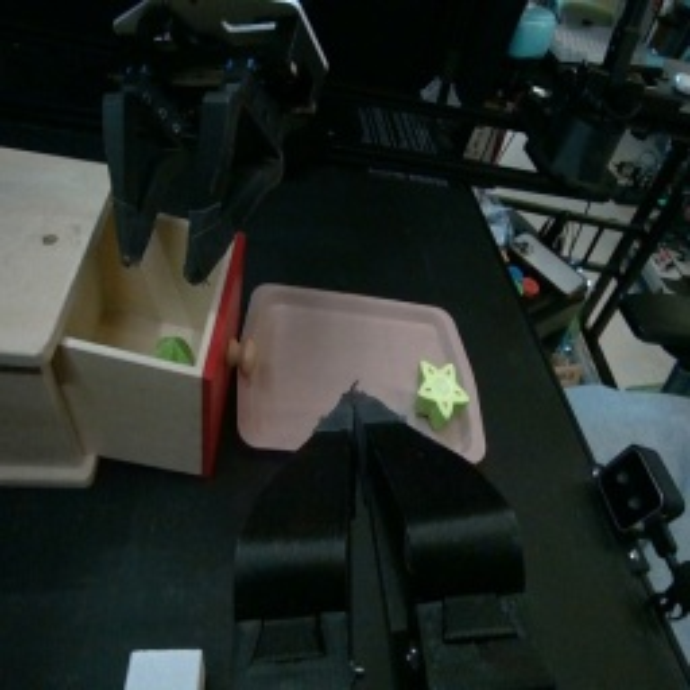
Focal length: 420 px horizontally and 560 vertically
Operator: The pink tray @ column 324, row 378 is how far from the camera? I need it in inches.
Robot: 15.4
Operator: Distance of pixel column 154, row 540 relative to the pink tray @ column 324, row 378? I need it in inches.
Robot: 6.7
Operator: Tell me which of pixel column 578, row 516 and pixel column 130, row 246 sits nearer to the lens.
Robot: pixel column 130, row 246
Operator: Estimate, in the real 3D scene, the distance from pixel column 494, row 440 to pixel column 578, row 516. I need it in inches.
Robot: 3.3
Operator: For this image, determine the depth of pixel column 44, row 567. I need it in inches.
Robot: 10.7
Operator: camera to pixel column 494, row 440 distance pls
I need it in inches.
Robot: 15.6
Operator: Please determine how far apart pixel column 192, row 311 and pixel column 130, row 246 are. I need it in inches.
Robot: 5.5
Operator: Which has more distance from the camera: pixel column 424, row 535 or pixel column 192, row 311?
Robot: pixel column 192, row 311
